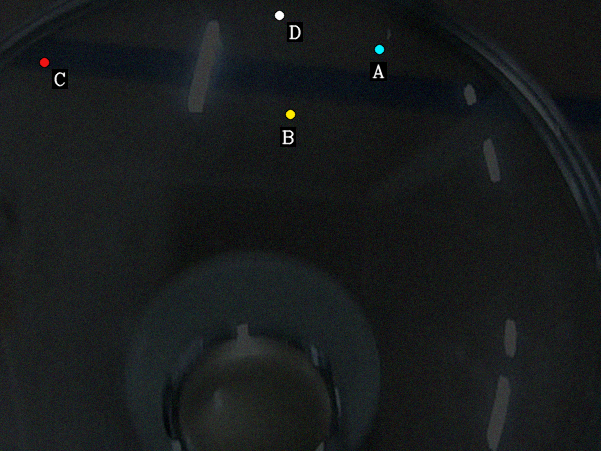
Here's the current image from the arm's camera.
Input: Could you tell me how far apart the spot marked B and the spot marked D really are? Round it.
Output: 3cm.
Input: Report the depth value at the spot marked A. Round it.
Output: 25cm.
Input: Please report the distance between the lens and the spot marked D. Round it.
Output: 25cm.
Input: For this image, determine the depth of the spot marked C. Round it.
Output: 24cm.
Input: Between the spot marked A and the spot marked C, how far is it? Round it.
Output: 10cm.
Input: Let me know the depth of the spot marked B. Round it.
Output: 25cm.
